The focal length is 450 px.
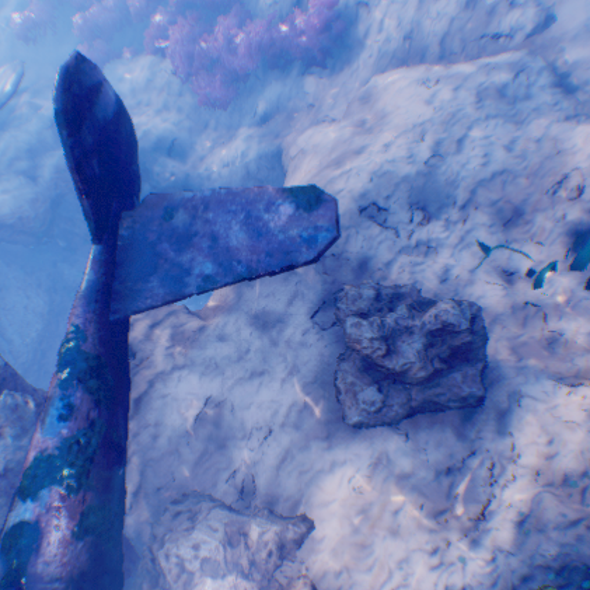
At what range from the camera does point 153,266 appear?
478cm

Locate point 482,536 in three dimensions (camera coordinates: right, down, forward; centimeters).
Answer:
(160, 209, 399)

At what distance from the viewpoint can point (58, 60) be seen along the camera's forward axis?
1344 cm

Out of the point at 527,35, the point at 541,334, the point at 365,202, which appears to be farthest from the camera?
the point at 527,35

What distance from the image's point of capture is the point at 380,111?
7.67 meters

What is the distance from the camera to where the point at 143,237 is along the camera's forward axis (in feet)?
16.3

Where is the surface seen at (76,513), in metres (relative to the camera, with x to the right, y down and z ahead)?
(-1.94, 1.94, 3.68)

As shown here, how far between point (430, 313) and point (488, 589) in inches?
95.2

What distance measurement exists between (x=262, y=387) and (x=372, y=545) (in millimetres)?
2027

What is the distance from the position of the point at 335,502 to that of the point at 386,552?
0.62m

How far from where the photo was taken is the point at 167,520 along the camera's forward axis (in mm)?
4461

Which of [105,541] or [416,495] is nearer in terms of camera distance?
[105,541]

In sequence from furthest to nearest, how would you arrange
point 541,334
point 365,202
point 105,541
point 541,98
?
point 541,98, point 365,202, point 541,334, point 105,541

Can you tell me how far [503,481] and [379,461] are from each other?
3.57 feet

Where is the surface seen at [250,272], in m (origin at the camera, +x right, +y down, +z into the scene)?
(-0.48, -0.22, 4.61)

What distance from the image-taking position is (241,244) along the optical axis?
476 cm

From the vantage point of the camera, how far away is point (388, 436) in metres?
4.66

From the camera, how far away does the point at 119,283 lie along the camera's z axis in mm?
4747

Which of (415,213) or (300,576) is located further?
(415,213)

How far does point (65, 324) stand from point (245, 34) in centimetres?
967

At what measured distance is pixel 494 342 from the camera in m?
5.38

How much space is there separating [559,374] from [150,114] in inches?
428

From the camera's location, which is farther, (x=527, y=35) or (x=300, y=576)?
(x=527, y=35)
